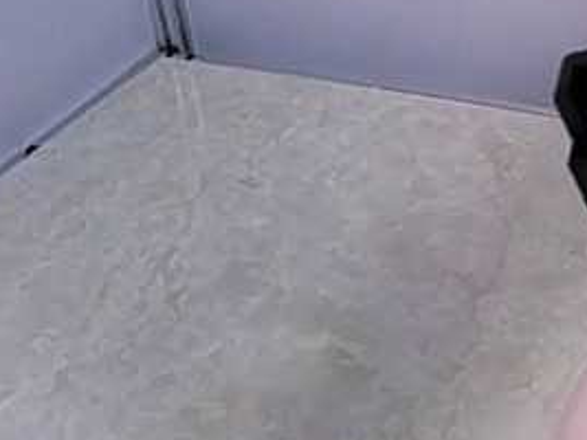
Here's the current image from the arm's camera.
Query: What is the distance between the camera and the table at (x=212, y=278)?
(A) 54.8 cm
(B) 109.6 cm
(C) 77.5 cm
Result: A
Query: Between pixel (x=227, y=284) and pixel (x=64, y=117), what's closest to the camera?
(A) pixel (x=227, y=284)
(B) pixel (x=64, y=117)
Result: A
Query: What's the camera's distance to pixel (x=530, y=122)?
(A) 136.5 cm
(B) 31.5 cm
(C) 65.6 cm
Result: C
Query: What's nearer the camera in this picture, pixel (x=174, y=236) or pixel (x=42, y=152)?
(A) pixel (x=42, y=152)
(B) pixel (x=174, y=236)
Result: B
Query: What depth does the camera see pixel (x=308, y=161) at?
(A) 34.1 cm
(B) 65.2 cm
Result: B
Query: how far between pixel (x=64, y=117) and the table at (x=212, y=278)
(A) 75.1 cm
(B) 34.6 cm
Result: B
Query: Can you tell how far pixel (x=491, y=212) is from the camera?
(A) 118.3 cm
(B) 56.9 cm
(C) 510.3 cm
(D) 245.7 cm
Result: B
